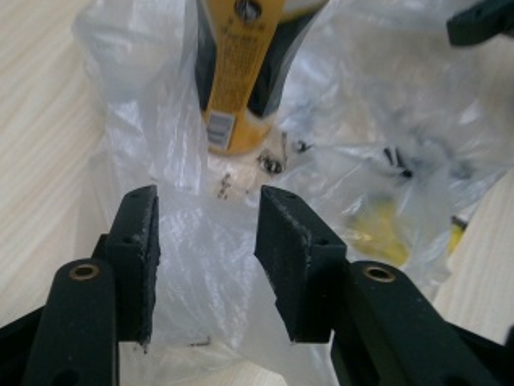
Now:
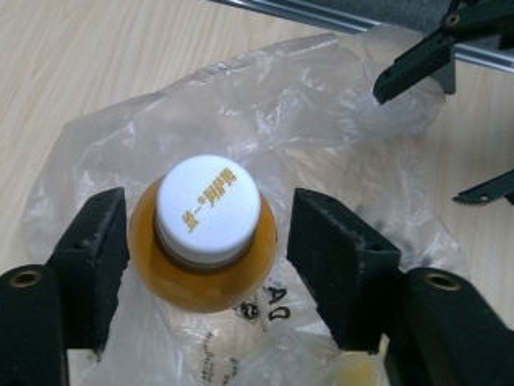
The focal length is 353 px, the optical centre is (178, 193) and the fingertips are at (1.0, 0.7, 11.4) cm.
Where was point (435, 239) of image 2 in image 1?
[479, 135]
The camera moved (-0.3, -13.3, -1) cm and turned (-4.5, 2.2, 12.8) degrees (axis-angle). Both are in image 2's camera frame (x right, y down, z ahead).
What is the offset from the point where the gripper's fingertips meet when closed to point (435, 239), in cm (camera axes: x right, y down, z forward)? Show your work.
In image 1: (479, 135)
Lens distortion: small
Corrected for the turn = (479, 135) rotated by (4.5, -2.2, -12.8) degrees = (440, 45)
Shift in y = 45 - 239 = -194 px
Pixels from centre = 45 - 193 = -148 px
Depth = (focal length × move down - pixels from centre × move ahead) / shift = (353 × (-13.3) - (-148) × (-1)) / (-194) = (-4694.9 - 148) / (-194) = -4842.9 / (-194) = 25.0 cm
Right of the camera ≈ 18.4 cm
Down from the camera ≈ 3.3 cm
Offset = (right, down, depth) - fingertips = (18.4, 3.3, 25.0) - (1.0, 0.7, 11.4) = (17.4, 2.6, 13.6) cm
If I closed now, would that point be between the fingertips? no
